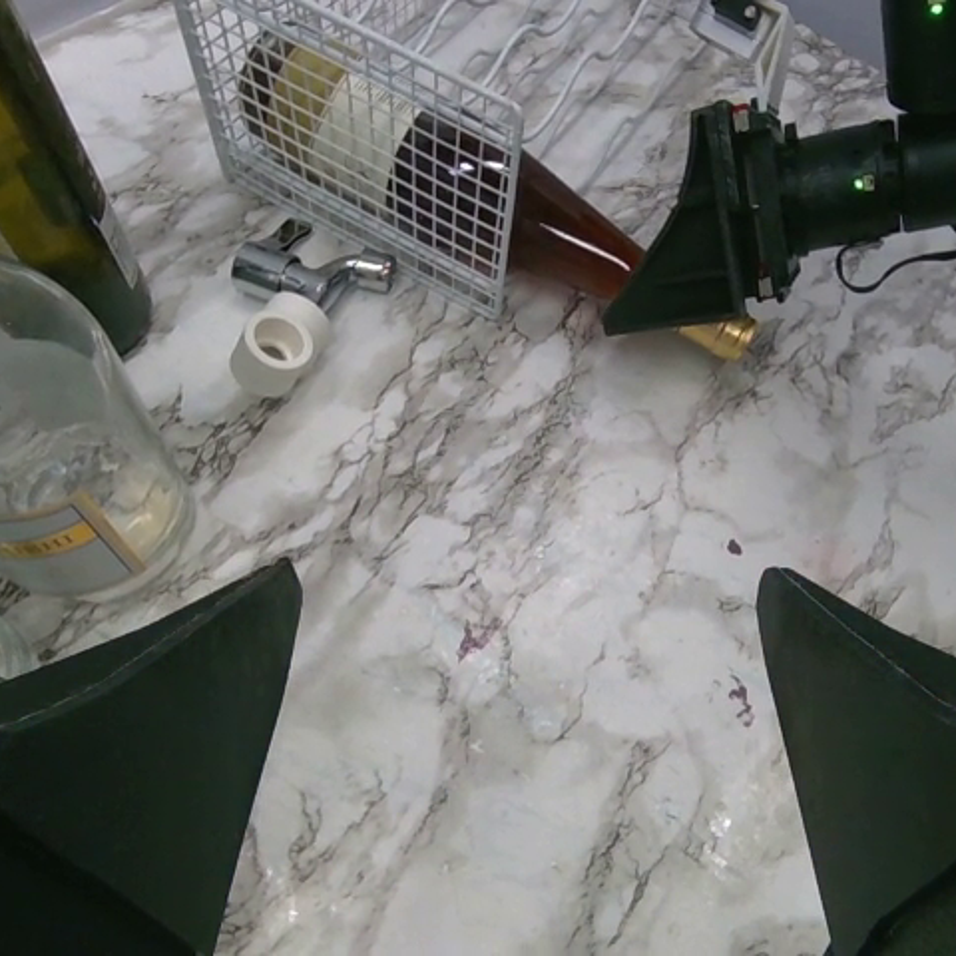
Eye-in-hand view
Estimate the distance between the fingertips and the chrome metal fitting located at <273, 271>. approx 356 millimeters
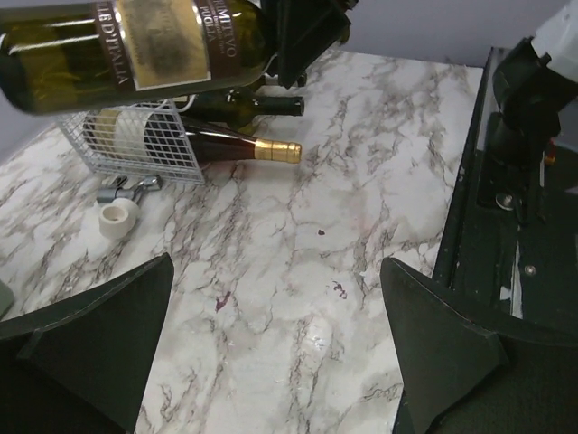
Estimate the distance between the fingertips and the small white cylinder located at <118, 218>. approx 372 millimeters
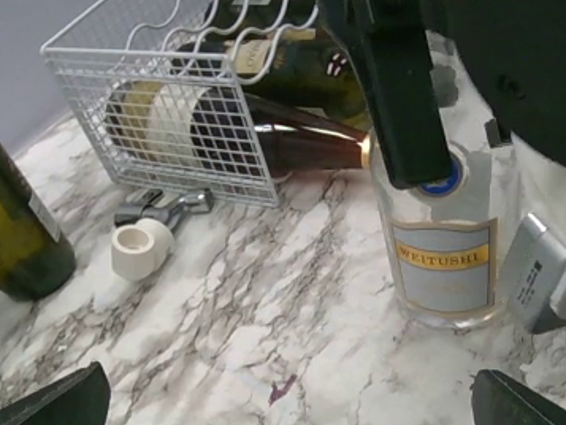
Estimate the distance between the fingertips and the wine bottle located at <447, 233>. approx 234 millimeters
